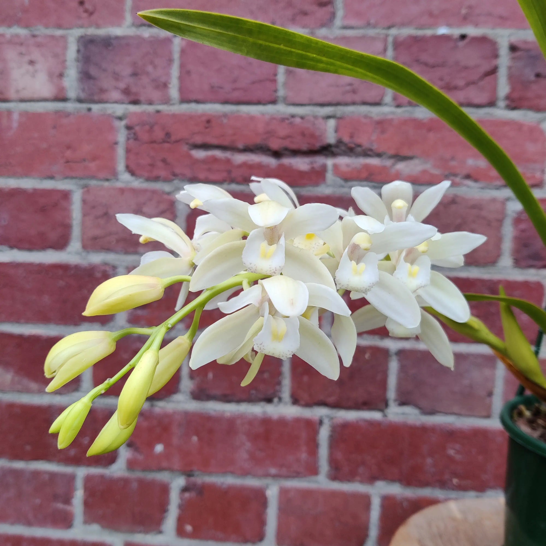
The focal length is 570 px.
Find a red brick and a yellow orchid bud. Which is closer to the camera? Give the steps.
Red brick: at (225, 147), depth ≈ 69.5 cm
Yellow orchid bud: at (123, 294), depth ≈ 38.6 cm
Depths: 38.6 < 69.5
Answer: yellow orchid bud
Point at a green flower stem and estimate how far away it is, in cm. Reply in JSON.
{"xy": [175, 320], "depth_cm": 38.7}
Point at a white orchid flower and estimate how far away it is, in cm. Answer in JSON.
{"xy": [273, 325], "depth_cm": 39.6}
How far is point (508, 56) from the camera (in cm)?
66.1
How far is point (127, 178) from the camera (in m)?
0.710
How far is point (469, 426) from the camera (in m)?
0.711
